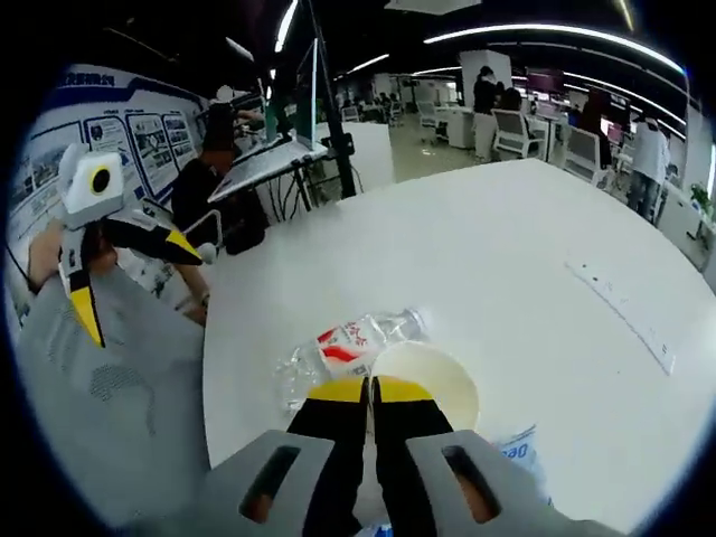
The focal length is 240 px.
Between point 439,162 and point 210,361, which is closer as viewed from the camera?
point 210,361

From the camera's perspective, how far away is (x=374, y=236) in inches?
16.69

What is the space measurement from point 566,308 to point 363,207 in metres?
0.45

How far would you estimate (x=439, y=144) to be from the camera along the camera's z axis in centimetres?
402.7

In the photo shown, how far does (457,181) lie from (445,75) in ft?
17.95

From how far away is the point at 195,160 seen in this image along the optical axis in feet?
3.65

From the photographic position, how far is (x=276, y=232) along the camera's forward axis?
1.659 ft

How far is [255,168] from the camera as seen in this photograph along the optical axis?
47.2cm

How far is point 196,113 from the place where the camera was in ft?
9.12

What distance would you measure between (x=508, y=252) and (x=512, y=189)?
0.976ft

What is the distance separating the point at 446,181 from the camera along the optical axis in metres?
0.58

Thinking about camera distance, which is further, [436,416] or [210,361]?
[210,361]

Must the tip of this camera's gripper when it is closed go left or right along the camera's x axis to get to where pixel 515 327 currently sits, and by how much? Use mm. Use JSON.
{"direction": "right", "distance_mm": 165}

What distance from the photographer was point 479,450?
4.6cm

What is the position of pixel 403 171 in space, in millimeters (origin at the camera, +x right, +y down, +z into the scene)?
(467, -1347, 2962)

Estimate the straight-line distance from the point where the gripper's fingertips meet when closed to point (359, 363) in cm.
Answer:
7.4

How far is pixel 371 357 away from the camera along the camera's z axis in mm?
198

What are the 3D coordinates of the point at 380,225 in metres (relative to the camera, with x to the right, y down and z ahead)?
(0.024, -0.089, 0.451)

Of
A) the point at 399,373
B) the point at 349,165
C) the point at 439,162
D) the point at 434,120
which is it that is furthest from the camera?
the point at 434,120

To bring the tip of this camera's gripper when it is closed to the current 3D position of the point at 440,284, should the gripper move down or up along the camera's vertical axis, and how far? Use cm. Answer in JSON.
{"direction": "up", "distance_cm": 3.7}

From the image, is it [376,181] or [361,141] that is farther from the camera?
[376,181]

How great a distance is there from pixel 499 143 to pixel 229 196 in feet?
9.91

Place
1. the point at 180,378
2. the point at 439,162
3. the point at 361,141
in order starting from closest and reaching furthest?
the point at 180,378 → the point at 361,141 → the point at 439,162

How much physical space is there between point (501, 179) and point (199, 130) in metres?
4.85

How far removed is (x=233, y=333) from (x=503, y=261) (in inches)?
16.75

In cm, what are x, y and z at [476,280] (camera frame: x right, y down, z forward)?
(15.1, 1.2, 30.8)

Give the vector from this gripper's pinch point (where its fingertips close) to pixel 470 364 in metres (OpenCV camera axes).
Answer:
(0.096, 0.043, 0.092)
